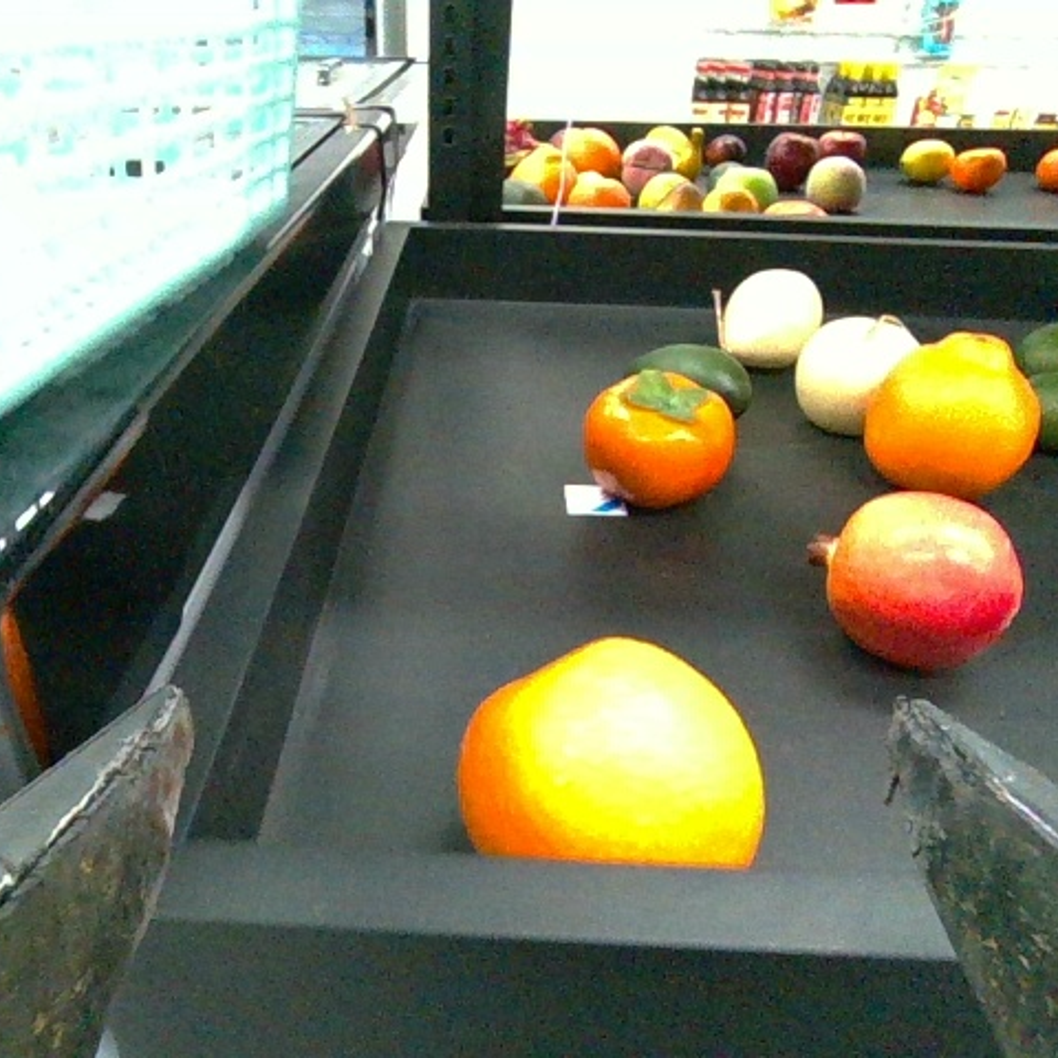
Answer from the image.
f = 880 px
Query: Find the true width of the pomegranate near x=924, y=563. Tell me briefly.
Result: It's about 0.081m across.
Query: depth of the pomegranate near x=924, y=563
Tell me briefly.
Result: About 0.376m.
